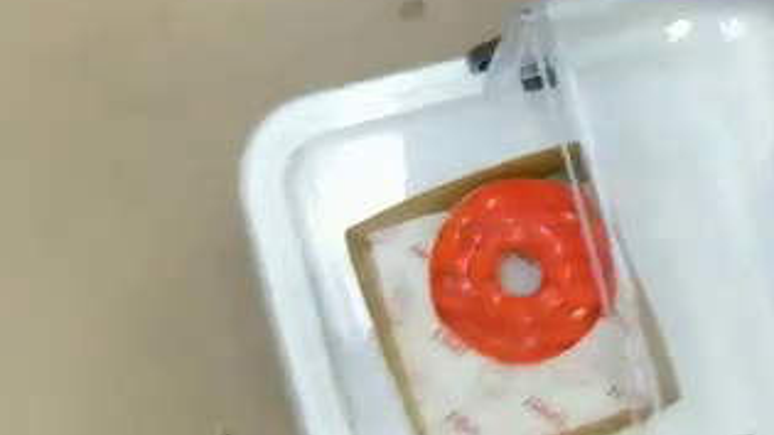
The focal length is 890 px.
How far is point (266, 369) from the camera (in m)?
0.465
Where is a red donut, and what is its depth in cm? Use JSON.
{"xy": [519, 217], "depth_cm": 42.9}
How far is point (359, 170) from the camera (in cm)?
45.6
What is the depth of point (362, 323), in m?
0.456
